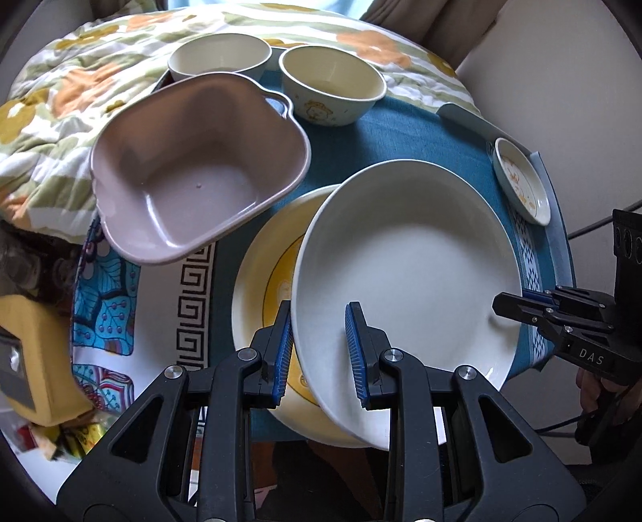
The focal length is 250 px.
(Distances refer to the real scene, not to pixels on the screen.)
[request] dist the spot at 295,437 to the spot at 240,381?
[reply] 0.131 m
[request] dist the spot at 469,281 to the spot at 130,372?
[reply] 0.270 m
[request] dist the spot at 338,178 to the spot at 352,56?
[reply] 0.161 m
